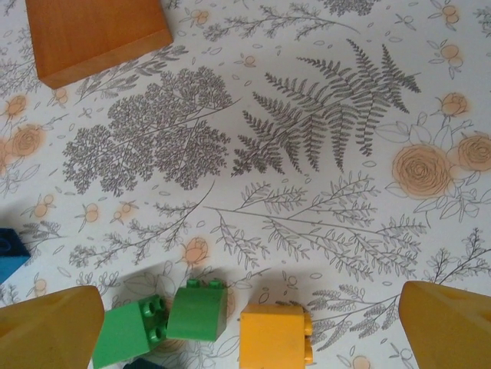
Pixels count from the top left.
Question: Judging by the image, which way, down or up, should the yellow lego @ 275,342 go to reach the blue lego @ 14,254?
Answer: up

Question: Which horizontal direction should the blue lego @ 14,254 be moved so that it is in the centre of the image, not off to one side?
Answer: right

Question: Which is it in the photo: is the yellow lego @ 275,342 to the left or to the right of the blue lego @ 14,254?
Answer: right

